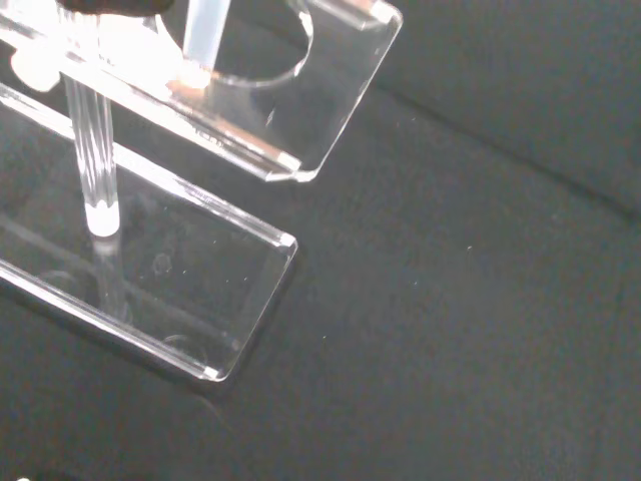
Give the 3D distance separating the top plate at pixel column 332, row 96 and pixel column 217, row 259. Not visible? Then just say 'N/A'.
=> 188 mm
